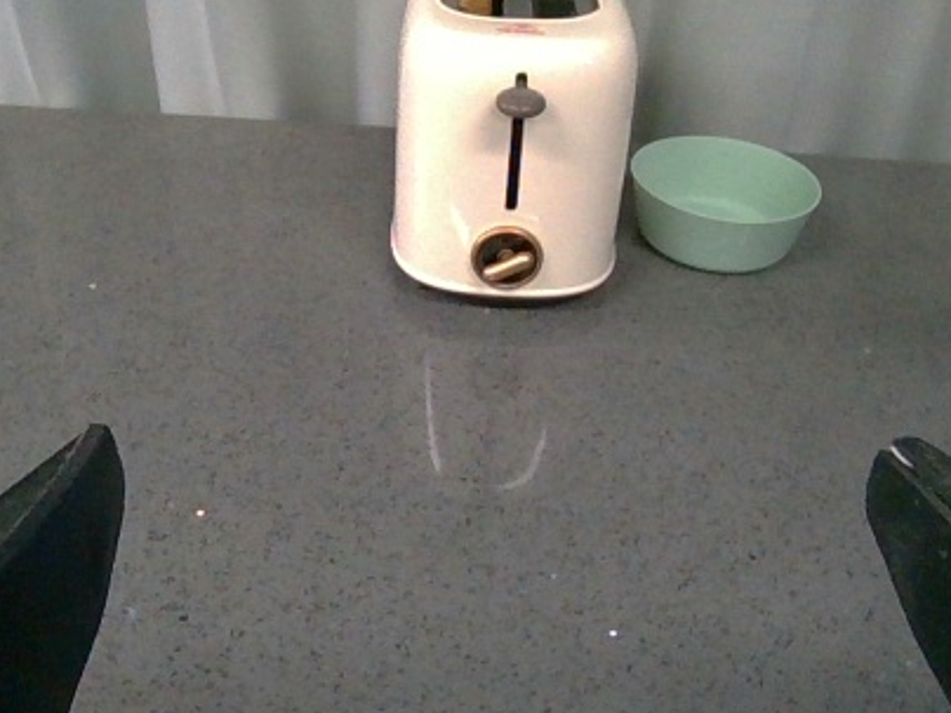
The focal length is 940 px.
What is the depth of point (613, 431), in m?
0.469
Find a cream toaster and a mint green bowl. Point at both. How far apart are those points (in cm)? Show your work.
Cream toaster: pixel (516, 95), depth ≈ 45.9 cm
Mint green bowl: pixel (726, 184), depth ≈ 66.7 cm
Difference across the image ≈ 17.6 cm
Depth difference = 66.7 - 45.9 = 20.8 cm
Distance = √(difference across the image² + depth difference²) = √(17.6² + 20.8²) = 27.2 cm
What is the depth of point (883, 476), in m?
0.098
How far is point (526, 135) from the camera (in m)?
0.481
